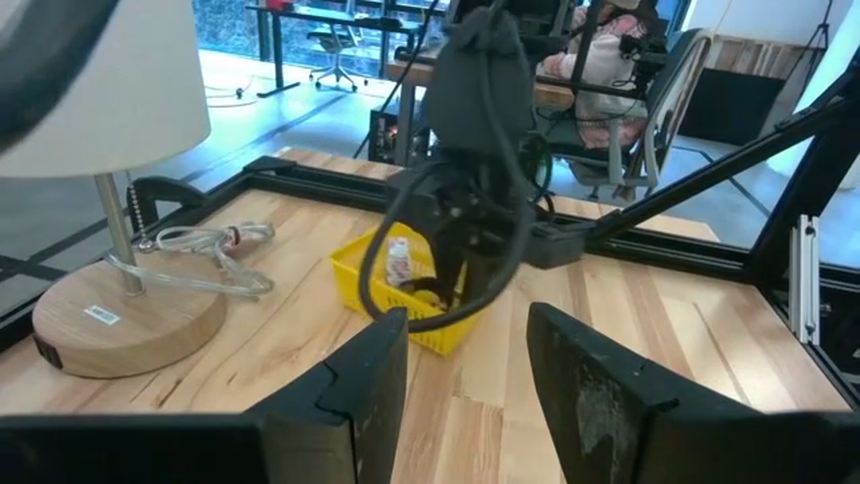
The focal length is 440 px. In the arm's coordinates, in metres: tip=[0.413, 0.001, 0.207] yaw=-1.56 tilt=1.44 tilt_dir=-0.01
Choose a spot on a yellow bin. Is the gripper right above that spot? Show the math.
Yellow bin: at (347, 253)
Where the gripper would land: below the image
Gap right in the image ≈ -0.082 m
Gap up in the image ≈ 0.310 m
Image right, in the arm's axes = (cos(yaw), sin(yaw)) = (cos(-1.56), sin(-1.56)) = (0.011, -1.000)
Image up, in the arm's axes = (-sin(yaw), cos(yaw)) = (1.000, 0.011)
Move = gap right × image right + gap up × image up = -0.082 × (0.011, -1.000) + 0.310 × (1.000, 0.011) = (0.309, 0.085) m
Goal = tip + move = (0.413, 0.001) + (0.309, 0.085) = (0.722, 0.086) m
Length of the move = √(0.309² + 0.085²) = 0.320 m
Lined up (within 0.02 m)? 0.320 ≥ 0.02, so no
